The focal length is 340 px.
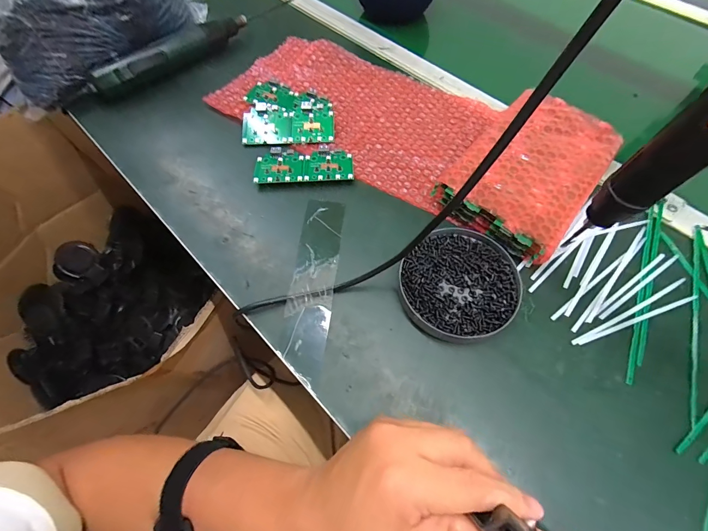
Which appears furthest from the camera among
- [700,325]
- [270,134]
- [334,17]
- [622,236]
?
[334,17]

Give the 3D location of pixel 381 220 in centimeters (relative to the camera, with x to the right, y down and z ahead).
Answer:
(3.0, -5.0, 37.5)

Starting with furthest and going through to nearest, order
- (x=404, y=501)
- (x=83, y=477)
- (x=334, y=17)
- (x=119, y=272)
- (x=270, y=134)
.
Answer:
(x=119, y=272) > (x=334, y=17) > (x=270, y=134) > (x=83, y=477) > (x=404, y=501)

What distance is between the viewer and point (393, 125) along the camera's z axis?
43.9 cm

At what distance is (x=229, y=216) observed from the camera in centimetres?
37.9

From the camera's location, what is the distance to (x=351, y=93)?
47.0cm

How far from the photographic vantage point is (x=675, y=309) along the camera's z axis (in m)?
0.32

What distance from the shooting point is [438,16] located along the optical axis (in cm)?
59.4

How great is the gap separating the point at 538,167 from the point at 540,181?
0.02m

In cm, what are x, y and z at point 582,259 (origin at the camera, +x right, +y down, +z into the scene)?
(23.9, -0.7, 35.2)

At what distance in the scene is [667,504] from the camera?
0.26 m

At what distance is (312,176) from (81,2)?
35.5 centimetres

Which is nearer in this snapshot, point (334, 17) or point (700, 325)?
point (700, 325)

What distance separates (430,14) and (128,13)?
1.530 ft

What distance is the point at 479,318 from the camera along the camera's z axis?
0.31m

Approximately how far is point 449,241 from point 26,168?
2.651ft

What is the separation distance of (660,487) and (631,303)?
6.09 inches

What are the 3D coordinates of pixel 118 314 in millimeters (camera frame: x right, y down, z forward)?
(-562, 118, 801)

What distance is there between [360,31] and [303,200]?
0.35m

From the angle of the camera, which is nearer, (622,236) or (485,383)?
(485,383)

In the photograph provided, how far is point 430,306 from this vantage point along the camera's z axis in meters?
0.31

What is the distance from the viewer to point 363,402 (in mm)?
290

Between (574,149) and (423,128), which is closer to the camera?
(574,149)
